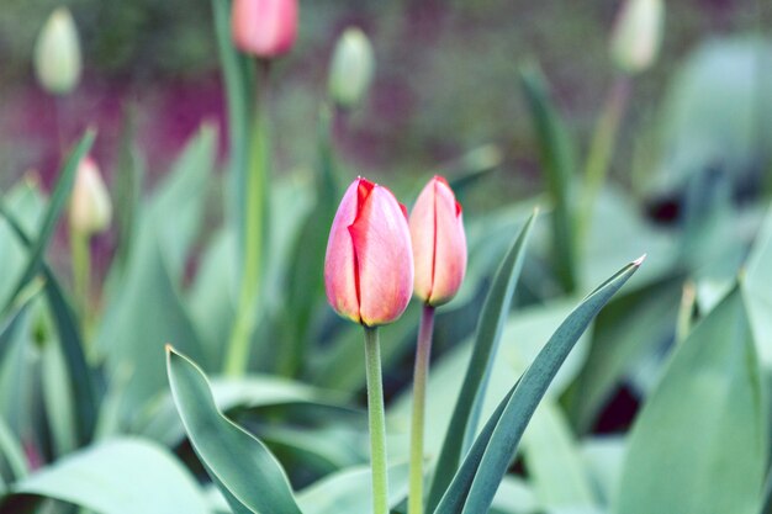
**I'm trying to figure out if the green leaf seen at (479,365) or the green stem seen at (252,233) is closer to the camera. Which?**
The green leaf

